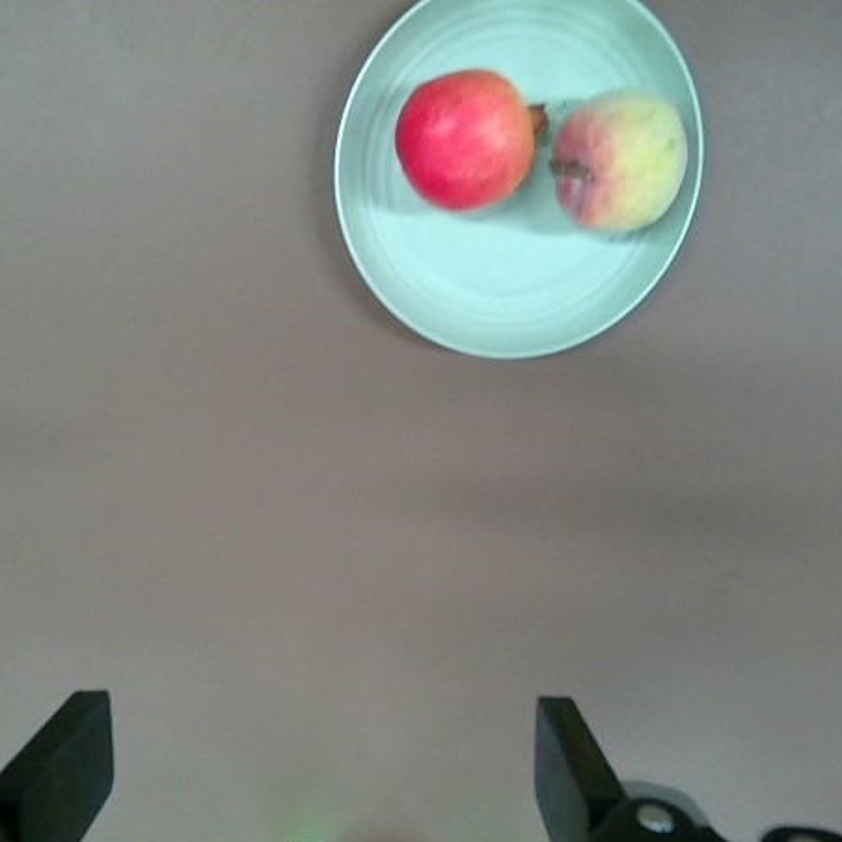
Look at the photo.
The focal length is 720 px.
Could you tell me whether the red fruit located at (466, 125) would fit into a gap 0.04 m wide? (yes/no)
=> No.
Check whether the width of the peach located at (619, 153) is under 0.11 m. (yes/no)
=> Yes.
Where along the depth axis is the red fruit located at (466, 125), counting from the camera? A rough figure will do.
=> About 0.39 m.
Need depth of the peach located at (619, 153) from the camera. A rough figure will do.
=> About 0.39 m.
